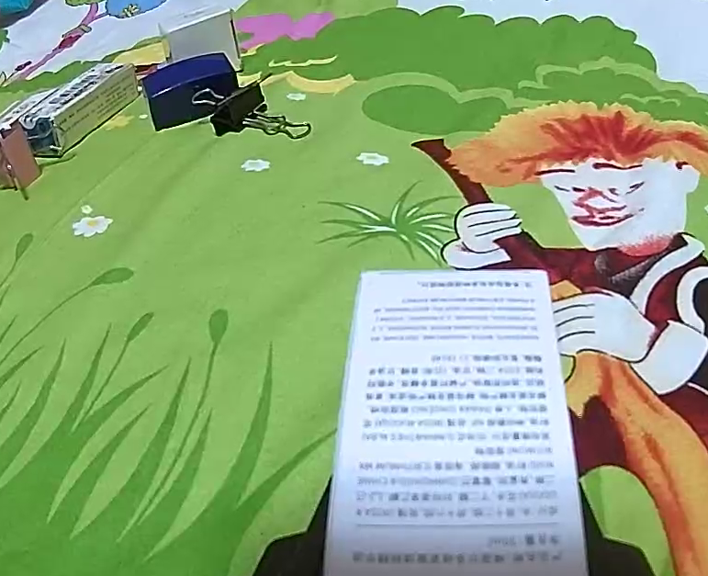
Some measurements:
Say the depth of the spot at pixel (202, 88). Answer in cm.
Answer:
27.6 cm.
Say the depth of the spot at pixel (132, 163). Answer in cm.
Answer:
25.9 cm.
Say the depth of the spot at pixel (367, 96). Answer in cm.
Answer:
27.9 cm.
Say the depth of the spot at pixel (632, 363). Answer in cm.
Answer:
14.2 cm.
